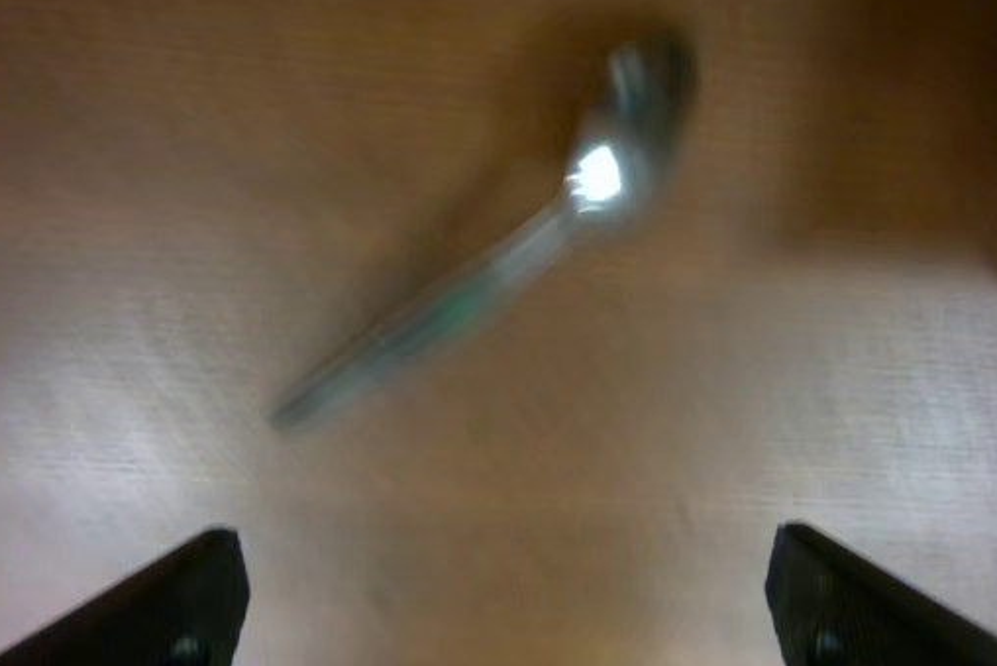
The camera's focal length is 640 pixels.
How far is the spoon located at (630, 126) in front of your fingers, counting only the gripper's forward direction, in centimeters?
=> Still 7.6 cm.
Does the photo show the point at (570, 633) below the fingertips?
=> Yes.
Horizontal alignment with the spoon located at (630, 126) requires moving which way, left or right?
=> The answer is right.
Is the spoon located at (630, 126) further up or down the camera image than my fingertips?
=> In the camera image, the spoon located at (630, 126) appears further up.
